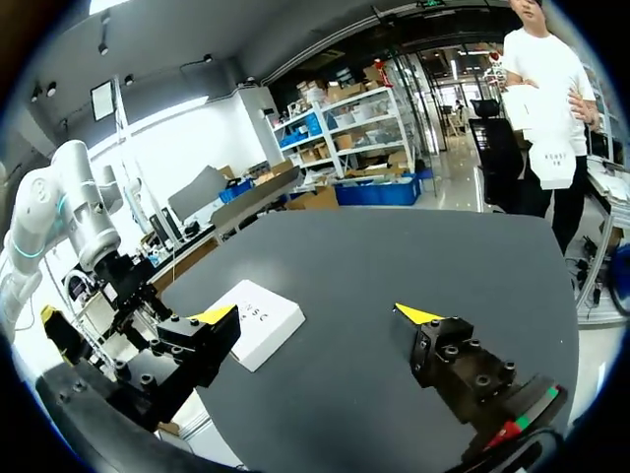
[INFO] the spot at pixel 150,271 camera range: 236 millimetres.
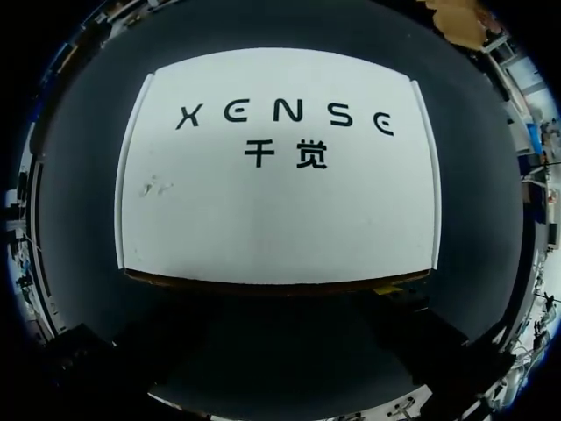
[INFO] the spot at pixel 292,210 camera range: 87 millimetres.
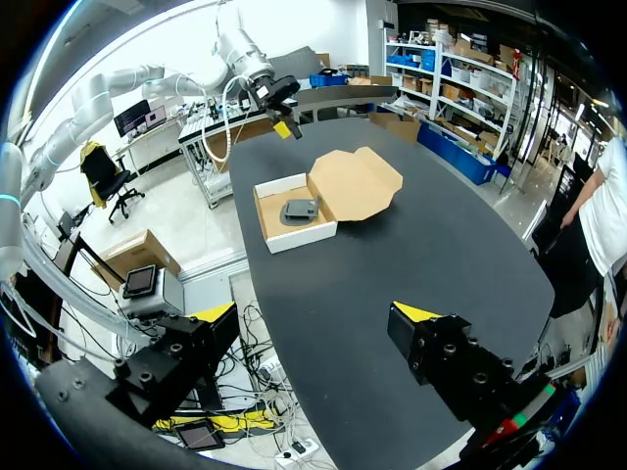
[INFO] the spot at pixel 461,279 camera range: 340 millimetres.
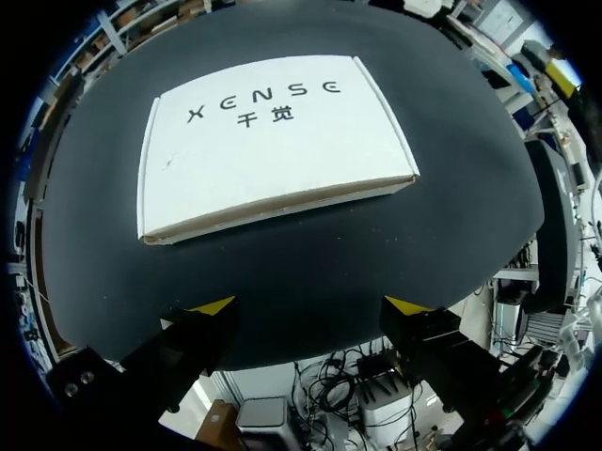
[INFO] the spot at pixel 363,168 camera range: 117 millimetres.
